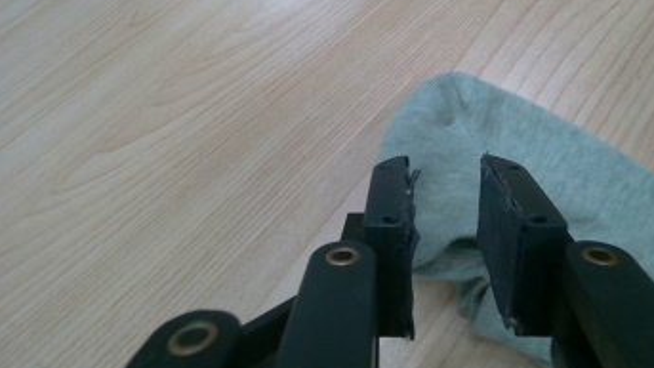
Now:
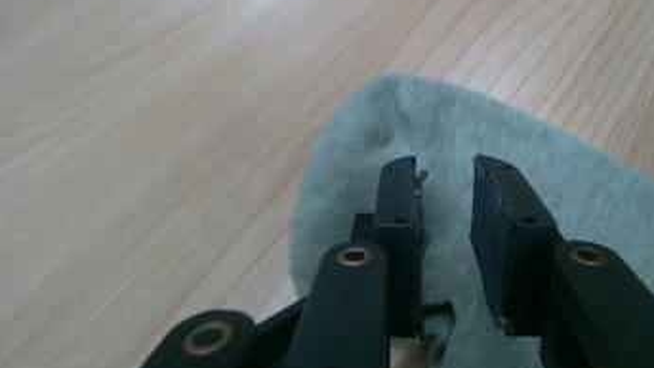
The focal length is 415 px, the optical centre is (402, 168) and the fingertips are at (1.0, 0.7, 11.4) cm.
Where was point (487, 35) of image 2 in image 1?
[549, 27]
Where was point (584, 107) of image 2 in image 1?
[633, 87]
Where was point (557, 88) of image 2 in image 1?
[610, 71]
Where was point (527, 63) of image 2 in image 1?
[584, 51]
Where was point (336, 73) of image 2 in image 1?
[424, 58]
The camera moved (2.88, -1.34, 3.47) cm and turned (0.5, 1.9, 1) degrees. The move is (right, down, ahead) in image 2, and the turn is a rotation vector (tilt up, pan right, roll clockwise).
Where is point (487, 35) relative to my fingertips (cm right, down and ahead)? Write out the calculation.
Same point in image 1: (549, 27)
Lens distortion: small
Corrected for the turn = (549, 27) rotated by (-0.5, -1.9, -1) degrees = (531, 30)
Shift in x = 531 - 487 = 44 px
Pixels from centre = 531 - 402 = 129 px
Depth = (focal length * move right - pixels from centre * move ahead) / shift = (415 * 2.88 - 129 * 3.47) / 44 = (1195.2 - 447.63) / 44 = 747.57 / 44 = 17.0 cm
Right of the camera = (x - centre x) * depth / focal length = (487 - 402) * 17.0 / 415 = 3.5 cm
Down from the camera = (y - centre y) * depth / focal length = (35 - 168) * 17.0 / 415 = -5.4 cm
From the fingertips = (right, down, depth) - fingertips = (3.5, -5.4, 17.0) - (1.0, 0.7, 11.4) = (2.5, -6.1, 5.6) cm
Between the fingers? no
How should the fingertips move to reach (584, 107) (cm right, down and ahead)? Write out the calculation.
Same point in image 1: (633, 87)
Lens distortion: small
Corrected for the turn = (633, 87) rotated by (-0.5, -1.9, -1) degrees = (614, 88)
Shift in x = 614 - 584 = 30 px
Pixels from centre = 614 - 402 = 212 px
Depth = (focal length * move right - pixels from centre * move ahead) / shift = (415 * 2.88 - 212 * 3.47) / 30 = (1195.2 - 735.64) / 30 = 459.56 / 30 = 15.3 cm
Right of the camera = (x - centre x) * depth / focal length = (584 - 402) * 15.3 / 415 = 6.7 cm
Down from the camera = (y - centre y) * depth / focal length = (107 - 168) * 15.3 / 415 = -2.2 cm
From the fingertips = (right, down, depth) - fingertips = (6.7, -2.2, 15.3) - (1.0, 0.7, 11.4) = (5.7, -2.9, 3.9) cm
Between the fingers? no
